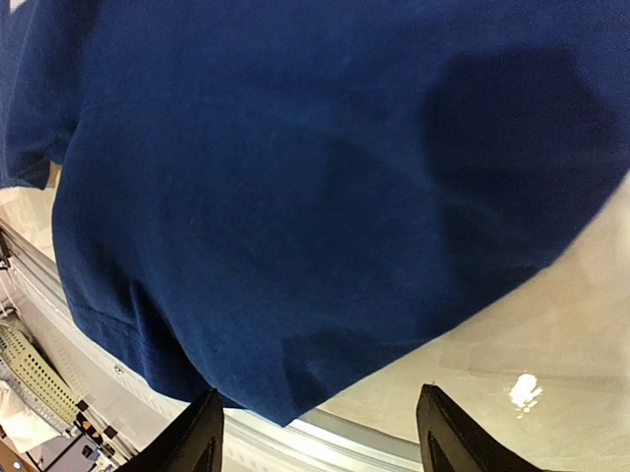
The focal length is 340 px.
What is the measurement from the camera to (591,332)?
7.3 cm

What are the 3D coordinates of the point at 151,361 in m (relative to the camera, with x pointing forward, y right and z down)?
(0.158, -0.090, 0.068)

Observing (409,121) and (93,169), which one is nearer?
(409,121)

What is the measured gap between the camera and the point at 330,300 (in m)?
0.105

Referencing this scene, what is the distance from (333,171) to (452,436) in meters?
0.072

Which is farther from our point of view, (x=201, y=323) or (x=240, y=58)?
(x=201, y=323)

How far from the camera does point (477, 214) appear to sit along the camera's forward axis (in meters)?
0.073

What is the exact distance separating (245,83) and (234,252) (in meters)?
0.056

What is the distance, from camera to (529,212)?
6.8 centimetres

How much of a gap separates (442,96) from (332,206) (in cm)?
4.0

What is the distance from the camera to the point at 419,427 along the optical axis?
3.52 inches

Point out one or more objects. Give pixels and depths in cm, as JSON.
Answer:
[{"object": "table", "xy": [551, 334], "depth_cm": 8.0}]

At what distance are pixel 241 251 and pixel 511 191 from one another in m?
0.083

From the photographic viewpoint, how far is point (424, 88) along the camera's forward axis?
66mm

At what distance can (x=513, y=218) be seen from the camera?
0.070 metres

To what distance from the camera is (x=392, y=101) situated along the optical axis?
70mm

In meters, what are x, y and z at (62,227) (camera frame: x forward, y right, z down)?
(0.141, -0.133, -0.004)

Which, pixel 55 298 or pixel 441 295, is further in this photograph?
pixel 55 298
